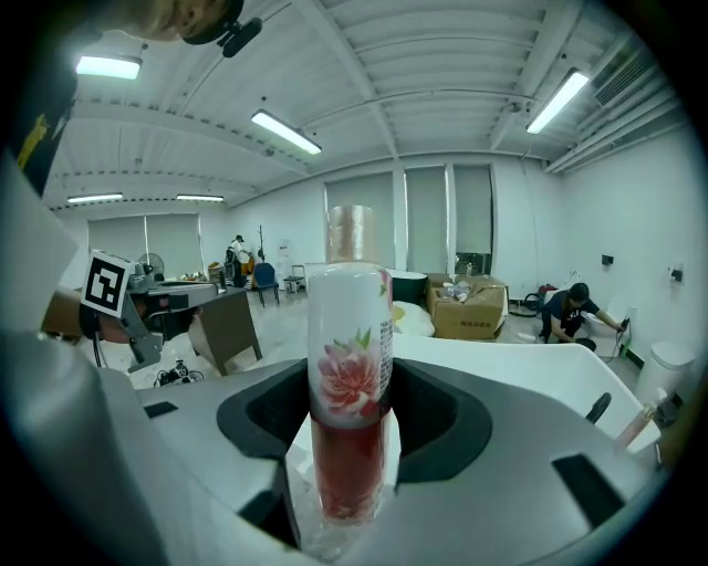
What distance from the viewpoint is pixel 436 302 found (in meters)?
1.723

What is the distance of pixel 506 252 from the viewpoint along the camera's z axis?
7.611 ft

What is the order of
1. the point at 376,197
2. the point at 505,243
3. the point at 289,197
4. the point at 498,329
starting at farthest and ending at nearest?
the point at 289,197
the point at 376,197
the point at 505,243
the point at 498,329

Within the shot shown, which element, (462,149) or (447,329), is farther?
(462,149)

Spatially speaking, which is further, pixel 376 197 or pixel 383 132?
pixel 376 197

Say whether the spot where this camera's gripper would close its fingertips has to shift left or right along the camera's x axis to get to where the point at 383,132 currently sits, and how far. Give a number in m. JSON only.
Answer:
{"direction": "right", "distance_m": 0.404}

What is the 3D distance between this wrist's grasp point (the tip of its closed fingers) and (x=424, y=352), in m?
0.863

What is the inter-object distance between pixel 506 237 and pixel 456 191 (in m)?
1.197

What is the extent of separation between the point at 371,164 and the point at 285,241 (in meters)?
2.672

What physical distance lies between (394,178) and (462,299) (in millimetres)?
2487

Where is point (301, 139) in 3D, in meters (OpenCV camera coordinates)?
(-0.693, -1.818, 1.741)

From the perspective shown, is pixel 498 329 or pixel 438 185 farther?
pixel 438 185

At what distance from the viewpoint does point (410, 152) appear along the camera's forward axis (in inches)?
93.79

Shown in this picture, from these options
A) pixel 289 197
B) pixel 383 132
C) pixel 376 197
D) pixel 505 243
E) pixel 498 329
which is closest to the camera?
pixel 498 329

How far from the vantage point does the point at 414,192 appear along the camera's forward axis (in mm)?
2856

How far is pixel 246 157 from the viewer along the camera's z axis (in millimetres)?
2348

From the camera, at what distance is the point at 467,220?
2619mm

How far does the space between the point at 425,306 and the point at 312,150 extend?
292.5cm

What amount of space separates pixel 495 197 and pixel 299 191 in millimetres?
4054

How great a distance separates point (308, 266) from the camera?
3317mm

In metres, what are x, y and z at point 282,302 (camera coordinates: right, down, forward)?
(-1.445, 0.447, 3.178)

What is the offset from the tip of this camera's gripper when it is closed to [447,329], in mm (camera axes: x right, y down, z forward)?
(1031, 502, 1572)

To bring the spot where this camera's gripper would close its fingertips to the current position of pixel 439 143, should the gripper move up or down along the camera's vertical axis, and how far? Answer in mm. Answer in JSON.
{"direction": "up", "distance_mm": 2344}

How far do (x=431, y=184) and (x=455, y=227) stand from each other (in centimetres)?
91.3

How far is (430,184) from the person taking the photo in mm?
2703

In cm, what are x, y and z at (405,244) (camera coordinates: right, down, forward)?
(95.5, -66.7, 306.3)

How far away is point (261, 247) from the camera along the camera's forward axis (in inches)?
148.62
